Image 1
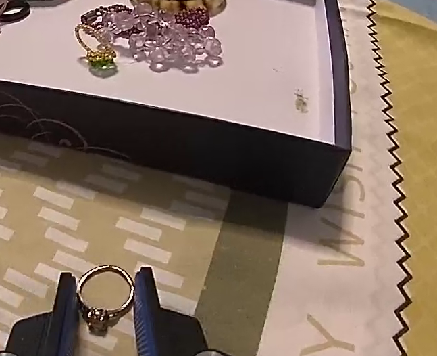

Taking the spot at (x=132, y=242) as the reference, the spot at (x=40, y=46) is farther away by 6.6 centimetres.
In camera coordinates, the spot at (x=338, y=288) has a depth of 13.6 centimetres.
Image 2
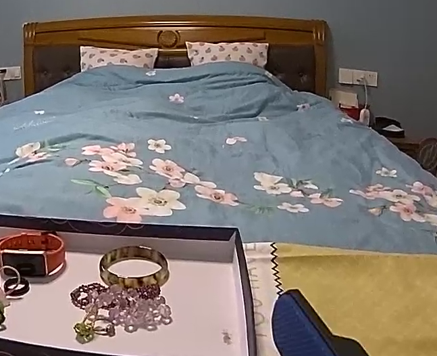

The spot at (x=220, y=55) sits 210.3 centimetres from the camera.
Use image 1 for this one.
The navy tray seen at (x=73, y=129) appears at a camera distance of 15.0 centimetres.
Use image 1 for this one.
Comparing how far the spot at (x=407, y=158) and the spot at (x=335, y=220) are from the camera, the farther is the spot at (x=407, y=158).
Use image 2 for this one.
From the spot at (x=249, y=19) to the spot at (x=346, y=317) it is 213.9 centimetres.
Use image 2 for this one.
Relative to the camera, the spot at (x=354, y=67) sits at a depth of 235.0 centimetres.
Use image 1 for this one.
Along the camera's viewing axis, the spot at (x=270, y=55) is 21.8 centimetres out.
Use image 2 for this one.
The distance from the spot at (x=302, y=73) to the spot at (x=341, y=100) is 32.2 centimetres.
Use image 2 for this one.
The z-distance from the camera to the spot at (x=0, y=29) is 229.0 centimetres.
